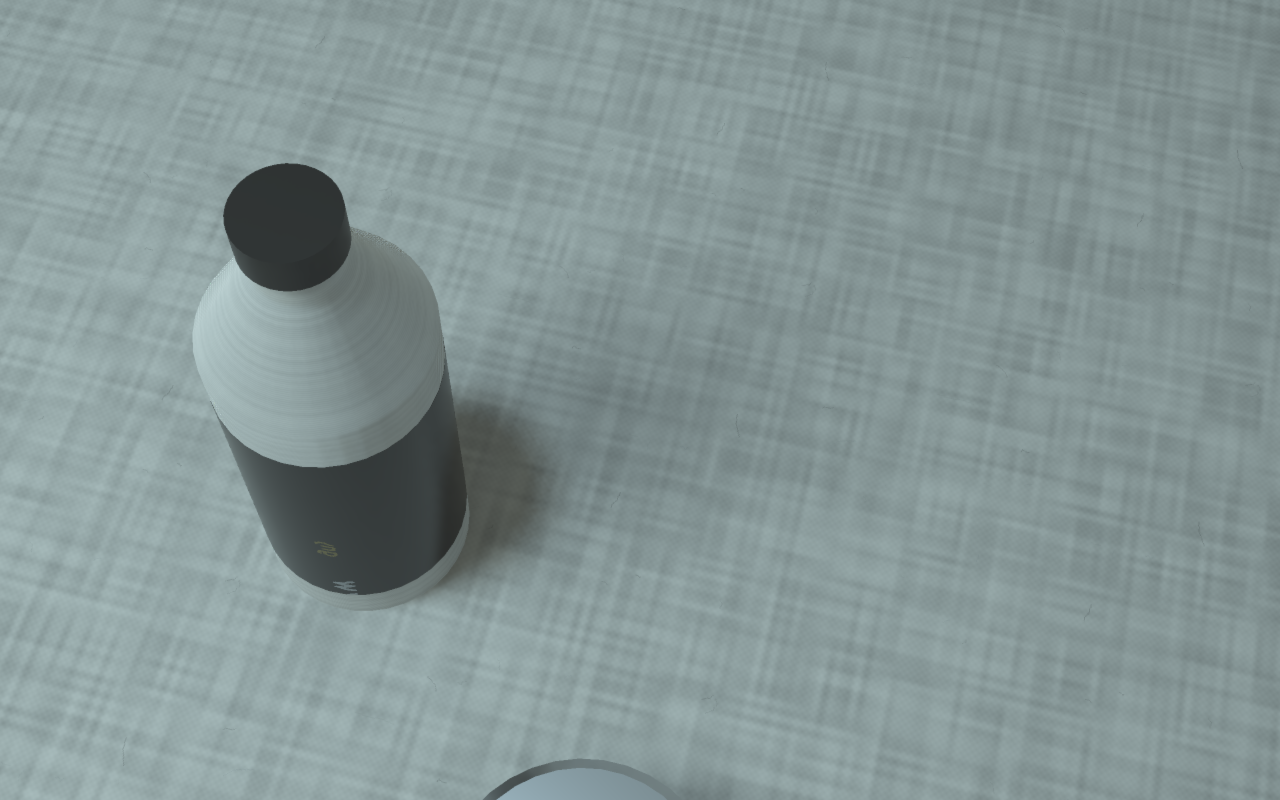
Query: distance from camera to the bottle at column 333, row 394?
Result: Around 45.1 centimetres.
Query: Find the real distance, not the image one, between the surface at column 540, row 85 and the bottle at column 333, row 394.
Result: Around 26.1 centimetres.
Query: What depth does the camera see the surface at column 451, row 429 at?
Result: Around 51.8 centimetres.
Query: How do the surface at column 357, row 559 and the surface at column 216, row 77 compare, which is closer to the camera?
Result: The surface at column 357, row 559.
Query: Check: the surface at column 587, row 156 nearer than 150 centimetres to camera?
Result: Yep.
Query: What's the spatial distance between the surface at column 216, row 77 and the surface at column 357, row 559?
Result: Around 24.1 centimetres.
